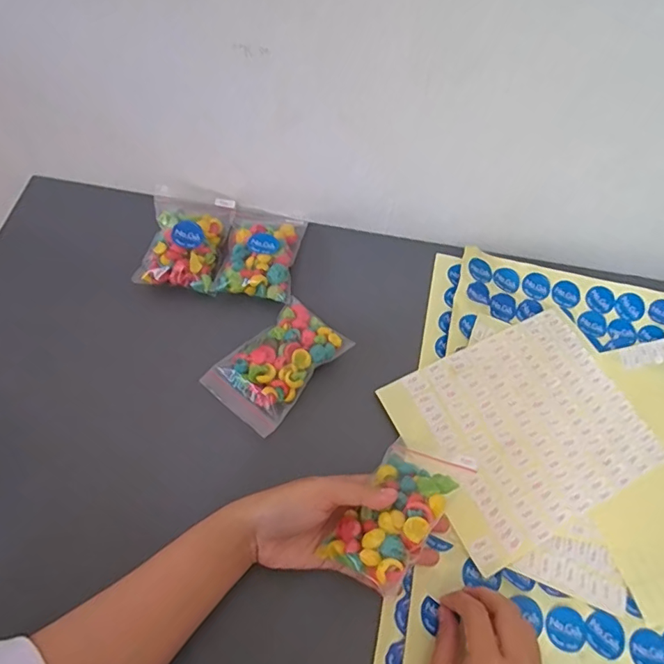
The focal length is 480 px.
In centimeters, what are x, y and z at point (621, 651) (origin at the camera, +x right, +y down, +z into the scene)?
(20.5, 22.6, 34.3)

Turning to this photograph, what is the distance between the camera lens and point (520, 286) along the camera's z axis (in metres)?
0.49

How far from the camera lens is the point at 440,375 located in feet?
1.41

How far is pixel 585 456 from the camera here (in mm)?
407

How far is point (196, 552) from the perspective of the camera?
0.32m

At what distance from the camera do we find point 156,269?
0.44m

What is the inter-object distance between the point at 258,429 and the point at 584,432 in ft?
0.91

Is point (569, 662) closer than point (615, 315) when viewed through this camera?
Yes

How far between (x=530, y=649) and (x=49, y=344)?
438 millimetres

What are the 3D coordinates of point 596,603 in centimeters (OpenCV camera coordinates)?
(19.5, 20.0, 35.5)

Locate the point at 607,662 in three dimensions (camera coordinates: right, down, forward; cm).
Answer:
(19.2, 23.1, 33.8)

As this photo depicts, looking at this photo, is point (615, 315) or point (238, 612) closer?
point (238, 612)

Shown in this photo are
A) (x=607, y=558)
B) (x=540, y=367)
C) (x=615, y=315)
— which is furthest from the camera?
(x=615, y=315)

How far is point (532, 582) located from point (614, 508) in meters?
0.10

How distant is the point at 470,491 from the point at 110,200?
0.43 m

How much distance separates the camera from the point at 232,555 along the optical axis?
1.054 ft

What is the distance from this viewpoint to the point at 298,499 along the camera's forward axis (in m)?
0.32

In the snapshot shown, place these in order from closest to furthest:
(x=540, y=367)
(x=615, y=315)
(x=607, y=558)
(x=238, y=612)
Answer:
(x=238, y=612), (x=607, y=558), (x=540, y=367), (x=615, y=315)

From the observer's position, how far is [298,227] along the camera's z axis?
19.42 inches

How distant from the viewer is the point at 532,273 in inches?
19.54

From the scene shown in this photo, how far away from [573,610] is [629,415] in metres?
0.17

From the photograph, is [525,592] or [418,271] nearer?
[525,592]

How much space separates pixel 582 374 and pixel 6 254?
547 mm
